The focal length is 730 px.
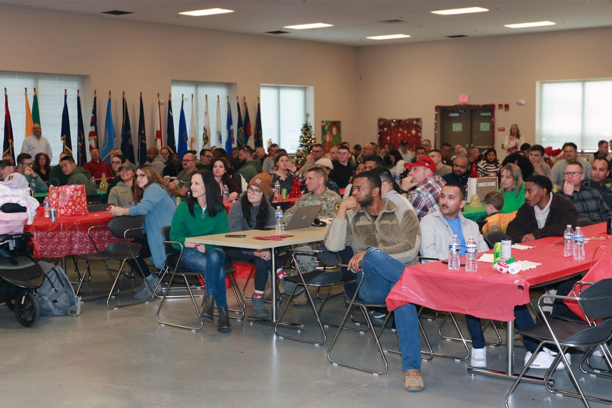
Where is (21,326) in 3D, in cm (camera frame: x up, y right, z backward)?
(-100, -231, -590)

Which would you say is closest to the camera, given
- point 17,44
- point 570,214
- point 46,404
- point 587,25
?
point 46,404

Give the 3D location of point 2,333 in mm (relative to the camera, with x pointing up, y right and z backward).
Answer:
(-1019, -2382, -5707)

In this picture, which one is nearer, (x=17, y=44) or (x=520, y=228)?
(x=520, y=228)

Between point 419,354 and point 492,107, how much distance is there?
1407 centimetres

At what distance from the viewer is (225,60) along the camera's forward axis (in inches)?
630

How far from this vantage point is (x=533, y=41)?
16812 millimetres

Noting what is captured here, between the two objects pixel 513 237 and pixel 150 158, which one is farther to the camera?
pixel 150 158

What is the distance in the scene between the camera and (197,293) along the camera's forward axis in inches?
280

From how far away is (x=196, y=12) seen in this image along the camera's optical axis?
43.0 feet

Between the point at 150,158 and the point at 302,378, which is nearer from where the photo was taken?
the point at 302,378

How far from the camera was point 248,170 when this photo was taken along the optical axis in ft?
35.3

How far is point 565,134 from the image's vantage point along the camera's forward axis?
16.9m

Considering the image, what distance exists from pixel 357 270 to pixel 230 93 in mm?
12370

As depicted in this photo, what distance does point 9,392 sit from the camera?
436 cm

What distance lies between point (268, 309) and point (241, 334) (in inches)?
33.0

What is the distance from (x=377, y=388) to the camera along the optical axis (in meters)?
4.35

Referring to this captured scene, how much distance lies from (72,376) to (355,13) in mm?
10384

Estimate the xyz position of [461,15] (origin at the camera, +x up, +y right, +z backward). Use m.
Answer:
(3.63, 3.00, -13.98)

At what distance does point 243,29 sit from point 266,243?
11104 millimetres

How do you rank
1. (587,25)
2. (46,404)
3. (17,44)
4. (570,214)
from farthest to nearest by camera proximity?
(587,25) → (17,44) → (570,214) → (46,404)

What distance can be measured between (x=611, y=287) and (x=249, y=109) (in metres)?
13.5

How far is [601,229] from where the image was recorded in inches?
229
